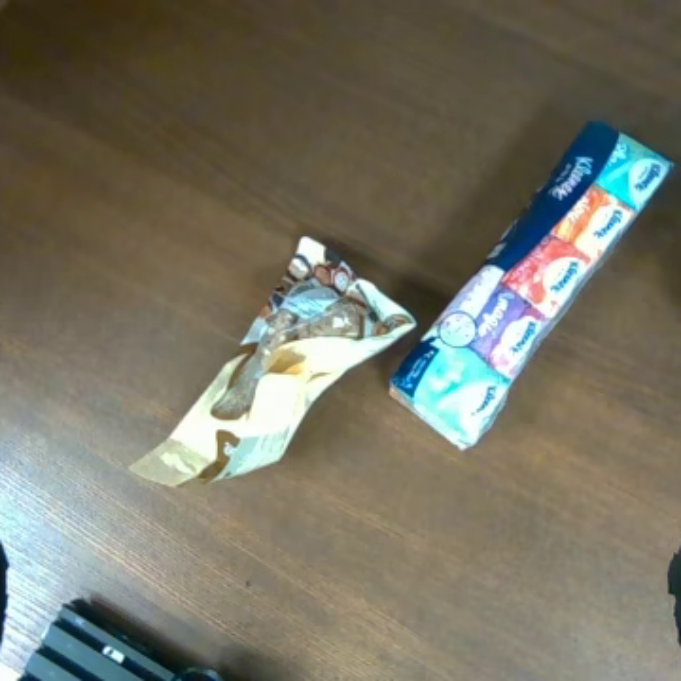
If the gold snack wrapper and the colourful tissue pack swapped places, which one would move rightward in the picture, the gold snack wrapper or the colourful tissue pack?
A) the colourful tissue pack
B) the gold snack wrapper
B
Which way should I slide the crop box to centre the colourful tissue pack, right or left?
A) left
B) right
B
